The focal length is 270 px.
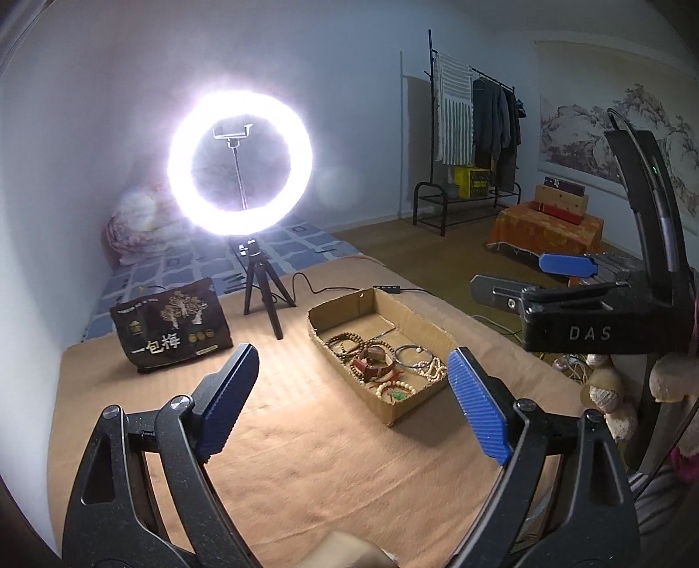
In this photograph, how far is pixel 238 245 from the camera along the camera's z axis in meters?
1.06

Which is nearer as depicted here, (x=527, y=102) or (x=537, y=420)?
(x=537, y=420)

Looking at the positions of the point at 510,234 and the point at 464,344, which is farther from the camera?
the point at 510,234

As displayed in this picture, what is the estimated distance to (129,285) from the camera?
30.25 inches

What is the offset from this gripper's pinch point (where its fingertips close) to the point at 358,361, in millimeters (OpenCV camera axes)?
(15, 104, 292)

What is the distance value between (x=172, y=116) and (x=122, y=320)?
1.42 metres

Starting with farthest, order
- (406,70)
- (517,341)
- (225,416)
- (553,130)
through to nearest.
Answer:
(553,130), (406,70), (517,341), (225,416)

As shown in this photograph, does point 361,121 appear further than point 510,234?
Yes

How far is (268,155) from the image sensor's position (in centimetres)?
159.6

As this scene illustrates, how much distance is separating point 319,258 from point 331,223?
1.24 metres

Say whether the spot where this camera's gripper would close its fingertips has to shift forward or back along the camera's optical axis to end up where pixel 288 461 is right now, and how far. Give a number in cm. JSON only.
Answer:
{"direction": "forward", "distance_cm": 16.3}

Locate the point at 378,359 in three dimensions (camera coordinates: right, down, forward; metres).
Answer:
(0.050, 0.147, 0.454)

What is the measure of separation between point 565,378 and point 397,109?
2.25 m

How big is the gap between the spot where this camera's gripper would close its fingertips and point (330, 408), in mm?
301

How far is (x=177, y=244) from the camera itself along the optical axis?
104.8 cm

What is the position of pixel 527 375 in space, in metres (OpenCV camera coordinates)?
(0.329, 0.184, 0.393)

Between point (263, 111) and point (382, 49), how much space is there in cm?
203.7

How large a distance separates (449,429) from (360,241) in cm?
165.6

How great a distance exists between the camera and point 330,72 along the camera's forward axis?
5.026 ft

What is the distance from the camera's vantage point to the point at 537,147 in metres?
2.37

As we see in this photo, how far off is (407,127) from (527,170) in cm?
174.4

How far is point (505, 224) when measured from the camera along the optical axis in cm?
153.9

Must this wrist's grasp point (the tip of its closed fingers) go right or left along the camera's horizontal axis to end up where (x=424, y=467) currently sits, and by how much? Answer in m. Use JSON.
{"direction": "right", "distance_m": 0.099}

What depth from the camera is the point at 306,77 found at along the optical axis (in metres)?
1.47

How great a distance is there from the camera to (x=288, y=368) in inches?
18.02

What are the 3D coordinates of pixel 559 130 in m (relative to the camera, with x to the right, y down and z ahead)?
(2.422, -1.668, 2.037)

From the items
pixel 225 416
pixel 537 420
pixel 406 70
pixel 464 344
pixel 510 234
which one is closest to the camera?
pixel 537 420
